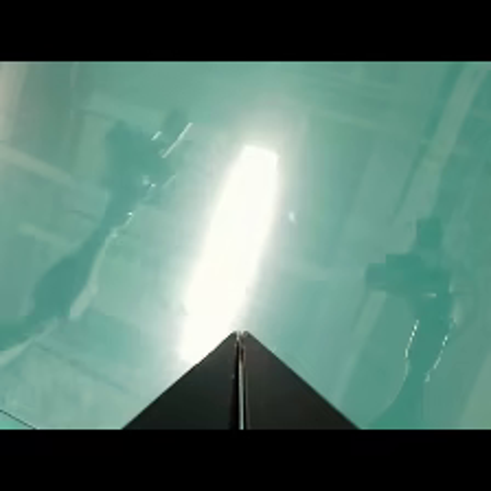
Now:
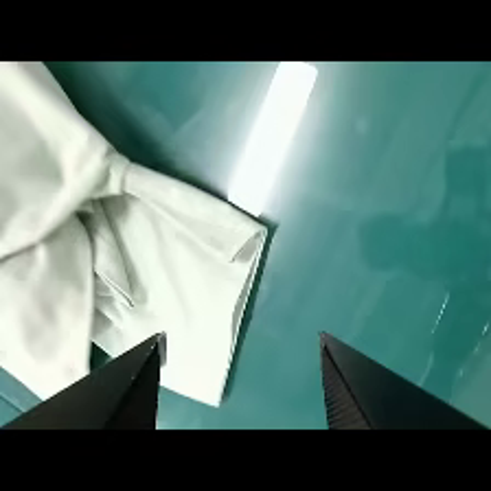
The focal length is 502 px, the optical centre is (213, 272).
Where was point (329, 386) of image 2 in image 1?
on the gripper
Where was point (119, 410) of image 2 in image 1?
on the gripper
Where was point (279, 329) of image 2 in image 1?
hidden
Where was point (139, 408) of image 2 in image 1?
on the gripper
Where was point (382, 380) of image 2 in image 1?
on the gripper
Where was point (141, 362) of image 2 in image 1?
on the gripper
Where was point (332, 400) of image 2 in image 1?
on the gripper
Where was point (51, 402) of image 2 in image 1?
on the gripper
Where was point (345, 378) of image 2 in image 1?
on the gripper
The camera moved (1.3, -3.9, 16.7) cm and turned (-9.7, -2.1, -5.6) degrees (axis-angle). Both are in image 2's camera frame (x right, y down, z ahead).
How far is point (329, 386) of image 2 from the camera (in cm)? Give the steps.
Same point in image 1: it moves with the camera, so can't triangulate
Depth by eye ≈ 15.8 cm
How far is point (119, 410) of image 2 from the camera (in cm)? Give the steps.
Same point in image 1: it moves with the camera, so can't triangulate
Depth by eye ≈ 12.5 cm
